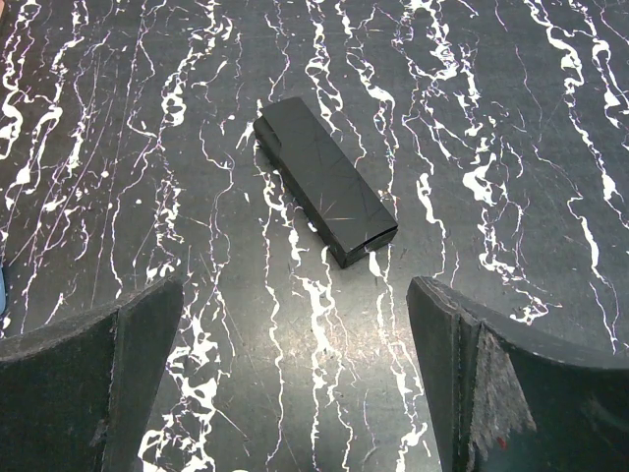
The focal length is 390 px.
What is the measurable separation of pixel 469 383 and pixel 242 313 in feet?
0.819

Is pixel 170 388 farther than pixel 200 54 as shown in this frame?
No

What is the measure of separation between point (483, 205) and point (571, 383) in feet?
1.071

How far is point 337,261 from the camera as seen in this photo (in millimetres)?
338

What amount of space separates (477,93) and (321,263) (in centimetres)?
25.3

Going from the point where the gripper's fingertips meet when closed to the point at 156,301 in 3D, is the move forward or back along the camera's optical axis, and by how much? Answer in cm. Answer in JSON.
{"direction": "back", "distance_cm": 2.9}

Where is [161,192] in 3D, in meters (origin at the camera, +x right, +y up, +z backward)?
(-0.146, 0.045, -0.367)

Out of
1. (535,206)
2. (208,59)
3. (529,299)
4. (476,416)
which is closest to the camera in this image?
(476,416)

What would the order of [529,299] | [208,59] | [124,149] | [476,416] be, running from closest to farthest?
[476,416] < [529,299] < [124,149] < [208,59]

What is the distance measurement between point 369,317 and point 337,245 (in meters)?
0.067

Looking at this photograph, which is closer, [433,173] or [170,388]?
[170,388]

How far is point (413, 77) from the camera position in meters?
0.419

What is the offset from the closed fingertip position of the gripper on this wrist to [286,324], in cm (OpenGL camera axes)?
(-1.6, -5.4, -17.1)

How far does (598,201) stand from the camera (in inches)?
14.23

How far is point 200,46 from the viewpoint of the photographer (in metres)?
0.437

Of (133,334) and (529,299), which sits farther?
(529,299)

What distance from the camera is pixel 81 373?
0.078 m

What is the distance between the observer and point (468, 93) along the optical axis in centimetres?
41.0

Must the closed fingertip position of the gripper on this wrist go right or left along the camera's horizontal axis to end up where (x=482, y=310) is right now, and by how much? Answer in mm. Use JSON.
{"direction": "right", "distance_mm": 53}

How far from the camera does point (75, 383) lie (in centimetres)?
7.6

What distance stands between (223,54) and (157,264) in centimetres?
25.0

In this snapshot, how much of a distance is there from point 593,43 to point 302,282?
431 millimetres

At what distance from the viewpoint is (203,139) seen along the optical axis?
1.278 feet

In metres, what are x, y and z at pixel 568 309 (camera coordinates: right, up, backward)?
(0.215, -0.059, -0.324)

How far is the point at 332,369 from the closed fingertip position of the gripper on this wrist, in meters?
0.182

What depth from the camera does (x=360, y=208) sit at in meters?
0.317

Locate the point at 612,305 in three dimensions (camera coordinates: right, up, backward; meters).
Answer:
(0.253, -0.056, -0.325)
